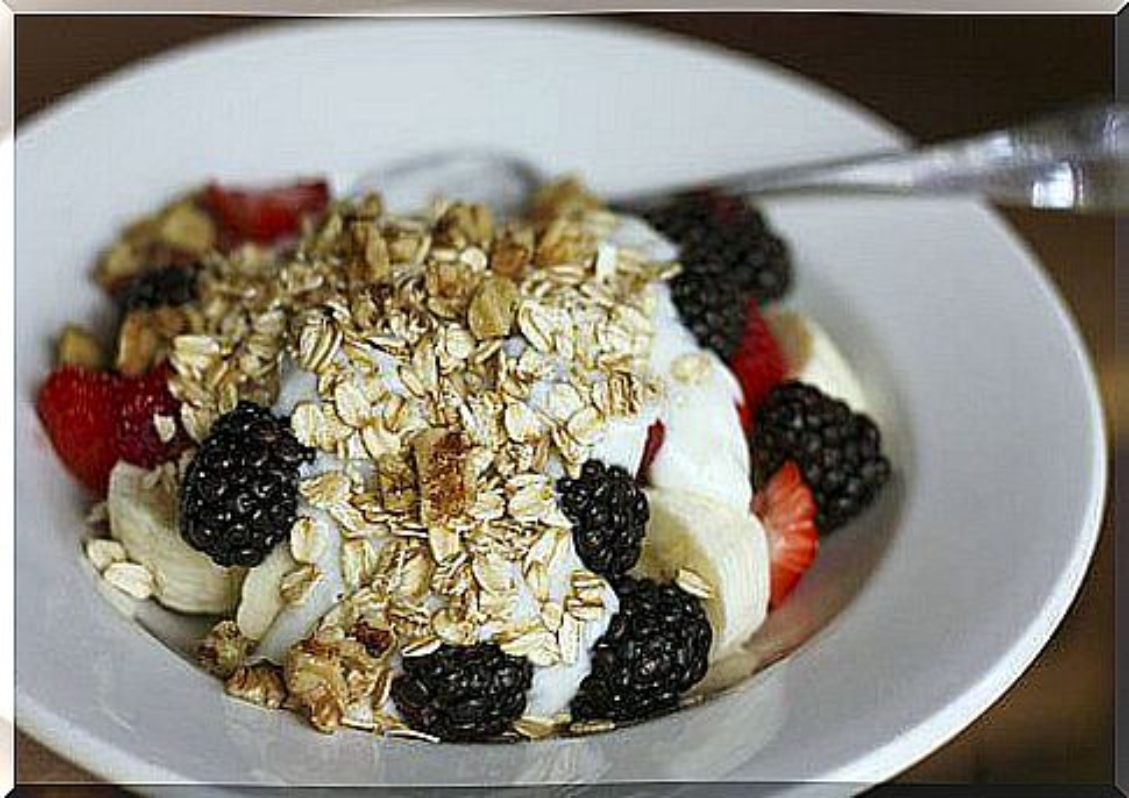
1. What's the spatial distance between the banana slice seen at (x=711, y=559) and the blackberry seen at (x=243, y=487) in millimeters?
75 mm.
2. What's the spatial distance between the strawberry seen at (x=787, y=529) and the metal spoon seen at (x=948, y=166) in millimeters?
94 mm.
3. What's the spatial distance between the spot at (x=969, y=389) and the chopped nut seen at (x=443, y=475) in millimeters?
112 mm.
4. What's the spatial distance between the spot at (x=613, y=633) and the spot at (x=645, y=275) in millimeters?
70 mm.
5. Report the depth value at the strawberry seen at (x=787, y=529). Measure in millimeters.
454 mm.
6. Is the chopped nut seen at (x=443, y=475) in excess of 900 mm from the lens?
No.
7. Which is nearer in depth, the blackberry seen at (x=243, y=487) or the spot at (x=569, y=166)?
The blackberry seen at (x=243, y=487).
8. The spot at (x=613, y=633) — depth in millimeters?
423 mm.
